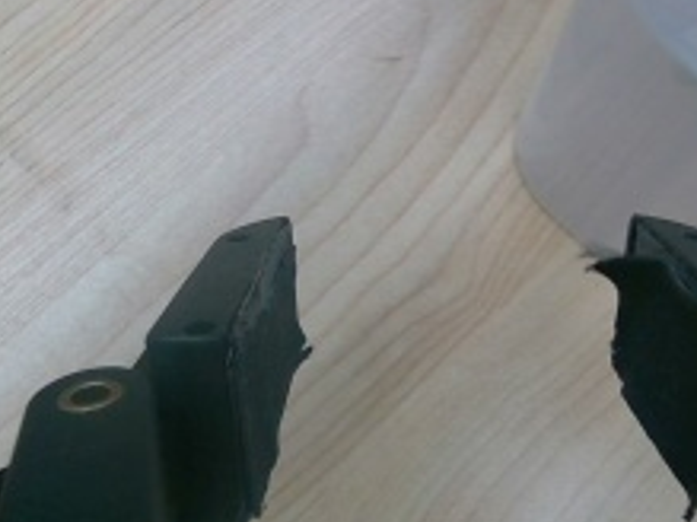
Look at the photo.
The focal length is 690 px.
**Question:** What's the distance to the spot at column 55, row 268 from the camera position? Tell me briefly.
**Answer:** About 0.191 meters.

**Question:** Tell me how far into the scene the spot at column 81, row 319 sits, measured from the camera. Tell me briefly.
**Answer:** The depth is 0.188 meters.

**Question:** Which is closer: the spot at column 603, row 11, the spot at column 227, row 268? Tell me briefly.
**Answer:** The spot at column 227, row 268 is closest.

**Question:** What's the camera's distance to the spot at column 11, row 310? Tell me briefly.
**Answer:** Close to 0.188 meters.

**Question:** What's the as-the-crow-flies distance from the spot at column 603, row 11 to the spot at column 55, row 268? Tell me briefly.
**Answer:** Around 0.179 meters, point to point.

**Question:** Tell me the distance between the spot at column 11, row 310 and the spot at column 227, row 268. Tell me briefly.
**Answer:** Estimated: 0.117 meters.

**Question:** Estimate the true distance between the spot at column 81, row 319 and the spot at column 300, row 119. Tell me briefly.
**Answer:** Looks like 0.082 meters.

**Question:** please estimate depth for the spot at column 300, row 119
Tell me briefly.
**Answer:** The spot at column 300, row 119 sits about 0.203 meters away.

